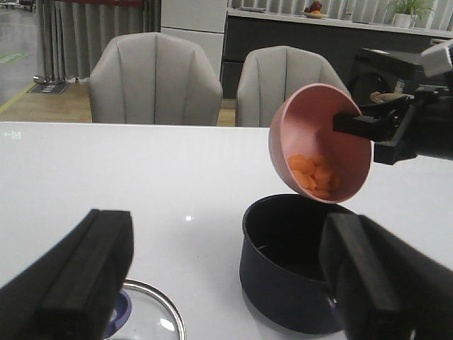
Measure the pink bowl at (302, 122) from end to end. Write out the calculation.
Physical size ~ 12.5 cm
Opposite edges: (300, 88), (337, 202)
Apparent size = sqrt((337 - 300)**2 + (202 - 88)**2) = 120 px
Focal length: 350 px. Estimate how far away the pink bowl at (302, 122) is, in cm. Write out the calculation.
Distance from the camera = focal length * physical size / apparent size = 350 * 12.5 / 120 = 36.5 cm
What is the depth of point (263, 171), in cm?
73.2
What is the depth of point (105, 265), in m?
0.076
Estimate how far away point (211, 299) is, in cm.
41.6
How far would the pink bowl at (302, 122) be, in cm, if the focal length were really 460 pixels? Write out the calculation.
Distance from the camera = focal length * physical size / apparent size = 460 * 12.5 / 120 = 47.9 cm
